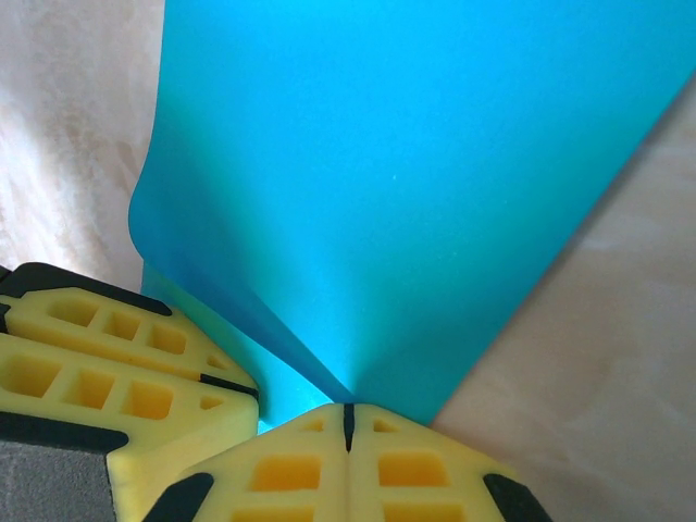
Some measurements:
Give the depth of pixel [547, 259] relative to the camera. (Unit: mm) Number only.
60
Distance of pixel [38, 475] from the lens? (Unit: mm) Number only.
77
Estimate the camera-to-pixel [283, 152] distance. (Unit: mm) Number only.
87
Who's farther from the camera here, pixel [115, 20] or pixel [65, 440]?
pixel [115, 20]
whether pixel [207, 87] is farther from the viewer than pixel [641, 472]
yes
